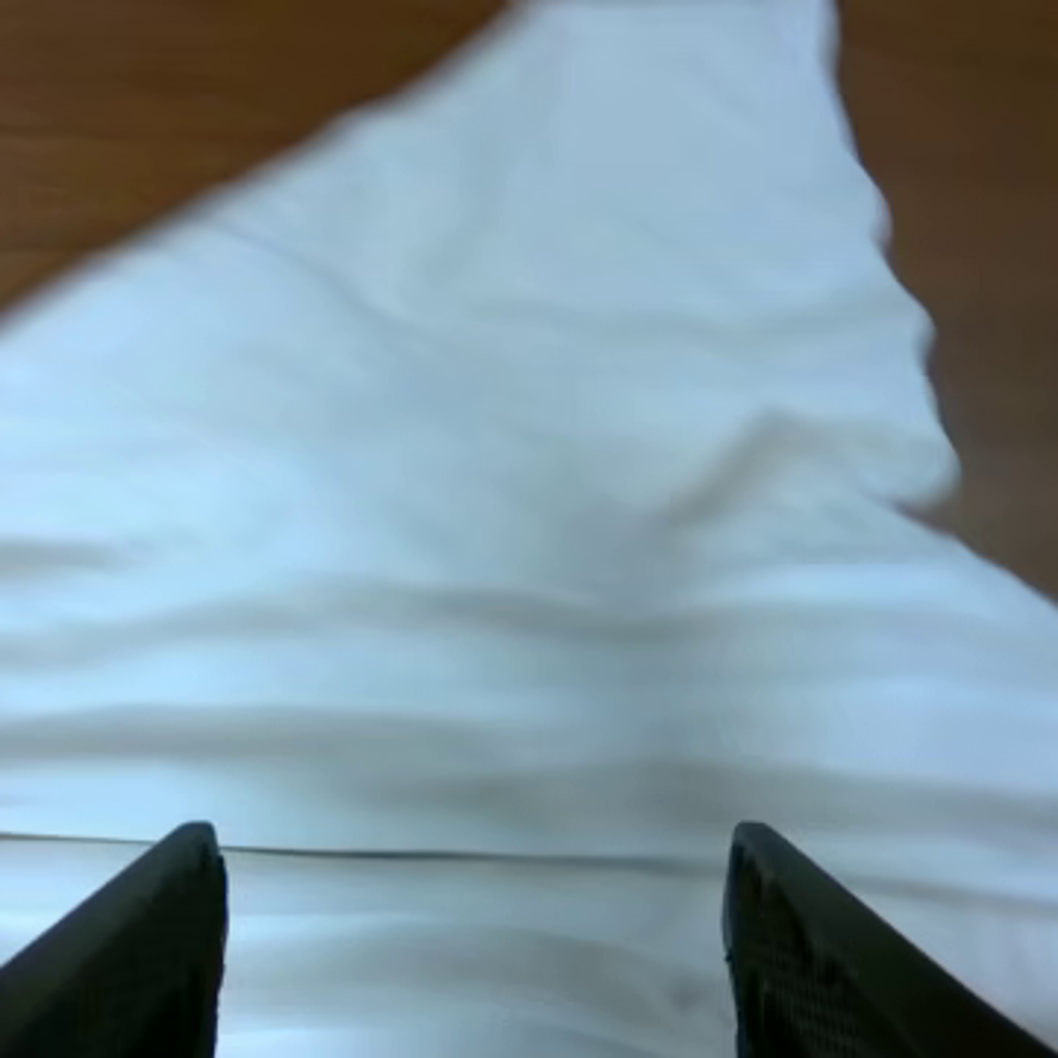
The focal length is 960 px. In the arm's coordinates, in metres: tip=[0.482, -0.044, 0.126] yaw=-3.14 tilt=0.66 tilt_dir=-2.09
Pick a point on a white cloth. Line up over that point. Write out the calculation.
White cloth: at (374, 542)
Going straight down, the gripper lands at: (265, 732)
Gap right in the picture ≈ 0.024 m
Gap up in the picture ≈ 0.046 m
Picture right, in the arm's axes = (cos(yaw), sin(yaw)) = (cos(-3.14), sin(-3.14)) = (-1.000, -0.002)
Picture up, in the arm's axes = (-sin(yaw), cos(yaw)) = (0.002, -1.000)
Move = gap right × picture right + gap up × picture up = 0.024 × (-1.000, -0.002) + 0.046 × (0.002, -1.000) = (-0.024, -0.046) m
Goal = tip + move = (0.482, -0.044) + (-0.024, -0.046) = (0.458, -0.090) m
Distance to move = √((-0.024)² + (-0.046)²) = 0.052 m
Lined up to begin with (within 0.02 m)? 0.052 ≥ 0.02, so no
